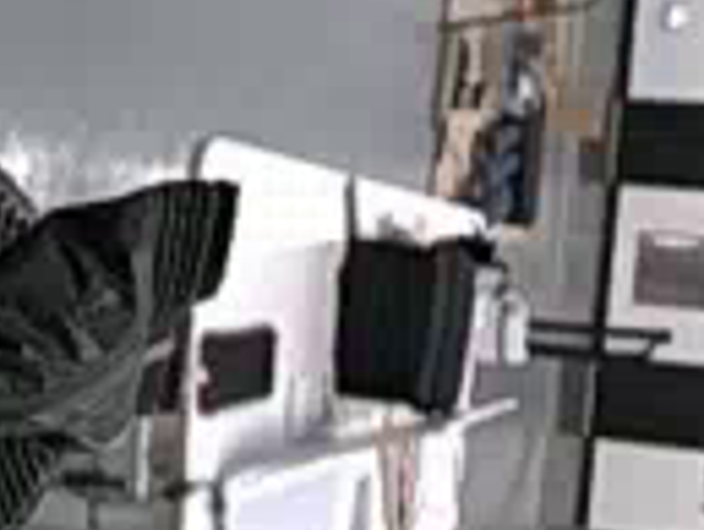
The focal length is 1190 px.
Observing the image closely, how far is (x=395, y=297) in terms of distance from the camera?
1453mm

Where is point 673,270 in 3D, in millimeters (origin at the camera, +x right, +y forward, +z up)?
(2703, 9761, -51)

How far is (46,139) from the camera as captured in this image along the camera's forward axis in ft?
7.052

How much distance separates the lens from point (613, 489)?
9.873 metres

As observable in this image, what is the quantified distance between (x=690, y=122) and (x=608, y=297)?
5.190ft

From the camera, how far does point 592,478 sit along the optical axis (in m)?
9.940

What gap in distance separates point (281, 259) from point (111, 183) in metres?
1.156

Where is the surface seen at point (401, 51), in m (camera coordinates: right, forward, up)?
(0.176, 4.110, 0.720)

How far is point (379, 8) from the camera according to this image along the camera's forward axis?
12.530 feet

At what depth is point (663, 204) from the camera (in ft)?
32.069

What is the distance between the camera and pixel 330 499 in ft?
4.869

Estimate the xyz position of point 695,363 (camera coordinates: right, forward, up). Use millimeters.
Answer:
(2887, 9693, -827)

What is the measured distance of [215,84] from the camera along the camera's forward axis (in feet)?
9.119

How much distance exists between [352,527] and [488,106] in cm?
396.5

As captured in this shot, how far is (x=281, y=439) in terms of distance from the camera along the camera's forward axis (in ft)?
4.331
